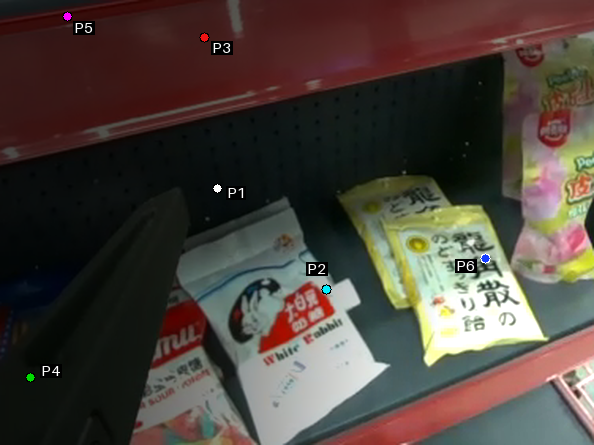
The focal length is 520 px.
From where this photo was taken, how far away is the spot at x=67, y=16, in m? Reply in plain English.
Roughly 0.169 m.

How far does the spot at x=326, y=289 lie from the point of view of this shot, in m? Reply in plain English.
Somewhere near 0.531 m.

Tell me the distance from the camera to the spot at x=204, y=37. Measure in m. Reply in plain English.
Approximately 0.178 m.

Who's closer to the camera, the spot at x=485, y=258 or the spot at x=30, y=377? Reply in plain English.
The nearer one is the spot at x=30, y=377.

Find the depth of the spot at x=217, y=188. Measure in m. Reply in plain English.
I'd estimate 0.609 m.

